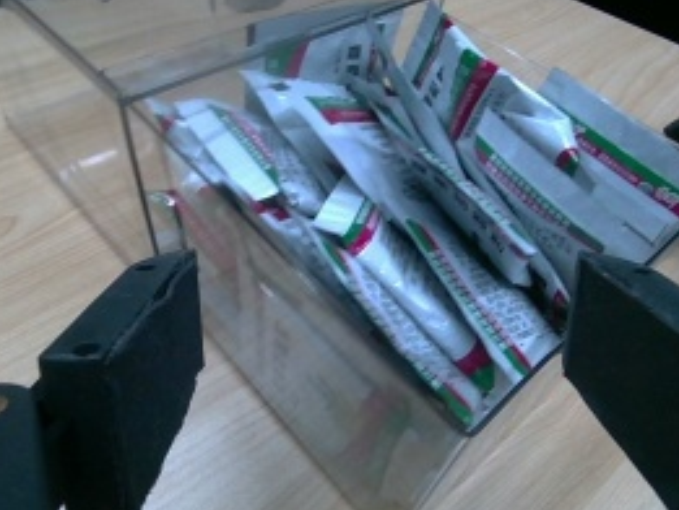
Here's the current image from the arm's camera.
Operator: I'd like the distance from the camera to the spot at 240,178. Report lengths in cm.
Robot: about 17.8 cm
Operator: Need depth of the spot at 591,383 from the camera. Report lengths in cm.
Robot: about 9.2 cm
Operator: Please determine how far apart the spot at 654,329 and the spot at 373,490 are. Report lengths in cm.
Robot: about 12.5 cm
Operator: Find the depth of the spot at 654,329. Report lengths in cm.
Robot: about 7.7 cm
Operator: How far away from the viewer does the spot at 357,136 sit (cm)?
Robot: about 19.6 cm
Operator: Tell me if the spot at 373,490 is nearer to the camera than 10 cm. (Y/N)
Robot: N
